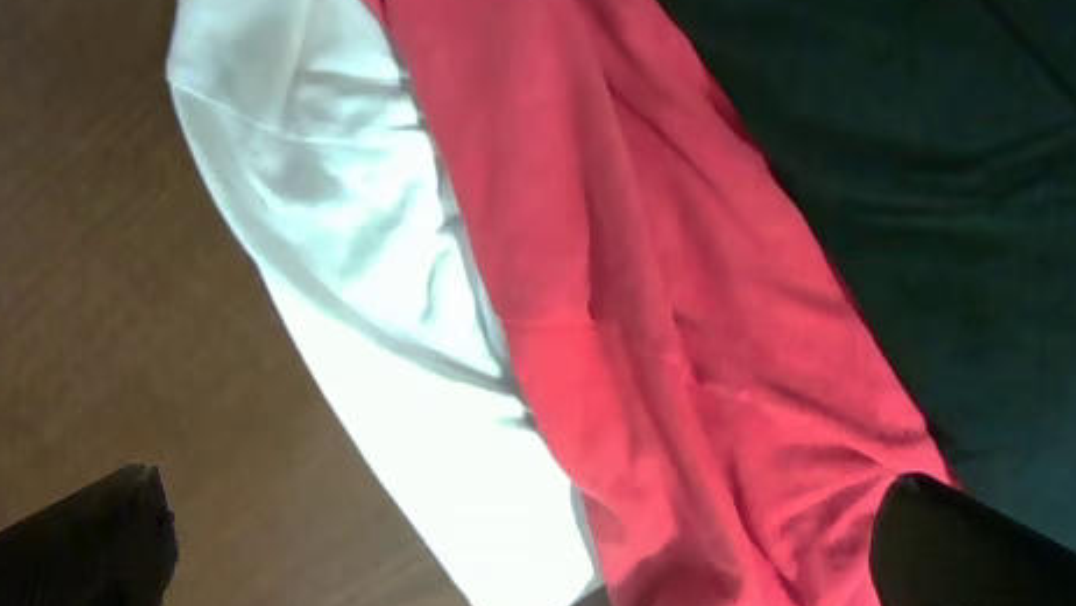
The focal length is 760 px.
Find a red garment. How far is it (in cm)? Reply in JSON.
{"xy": [727, 420], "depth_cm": 22.6}
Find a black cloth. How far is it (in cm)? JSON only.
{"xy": [981, 38], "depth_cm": 19.8}
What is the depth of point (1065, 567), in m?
0.07
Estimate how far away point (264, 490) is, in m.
0.26
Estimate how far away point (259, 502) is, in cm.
26.5
